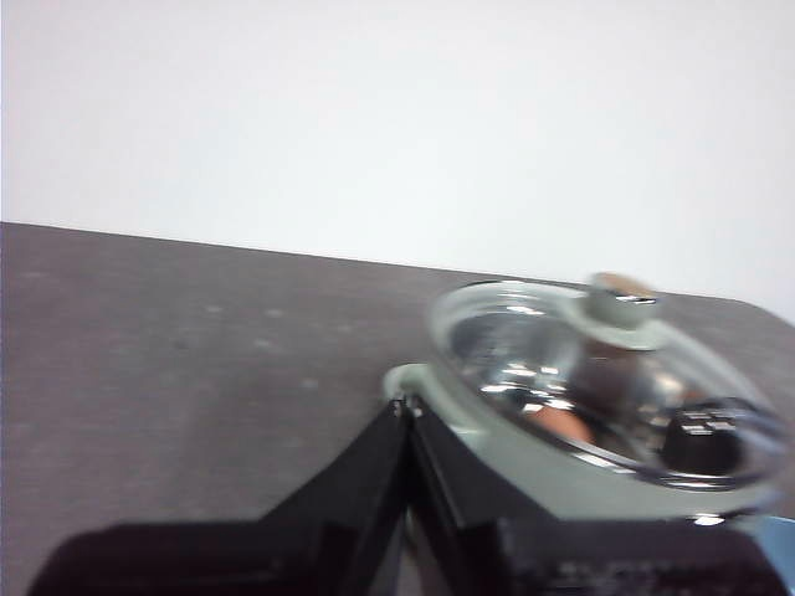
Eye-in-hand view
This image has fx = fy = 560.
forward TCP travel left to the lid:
264 mm
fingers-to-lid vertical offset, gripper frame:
down 170 mm
